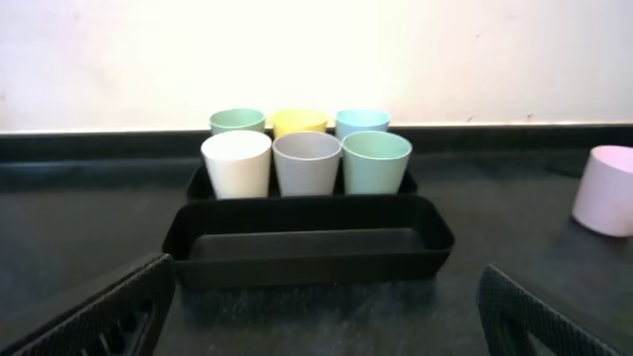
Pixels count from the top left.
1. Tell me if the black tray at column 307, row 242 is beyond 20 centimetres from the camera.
Yep.
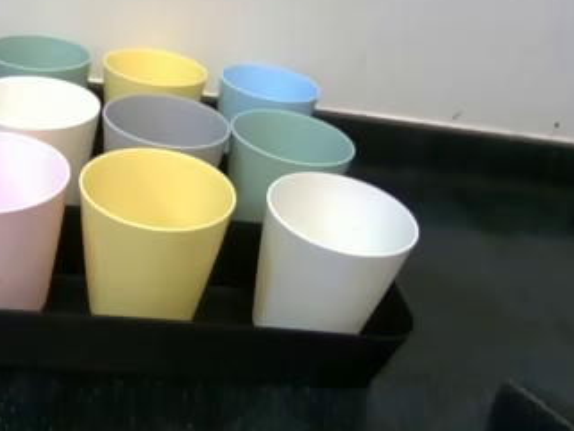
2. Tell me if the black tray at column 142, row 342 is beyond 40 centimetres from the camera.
Nope.
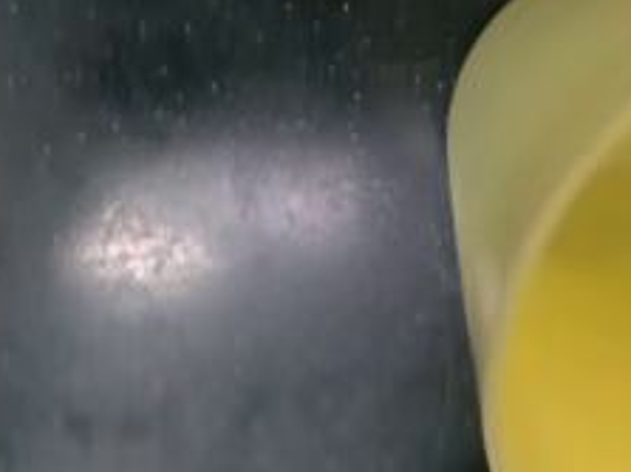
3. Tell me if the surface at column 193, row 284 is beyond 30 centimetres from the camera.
Nope.
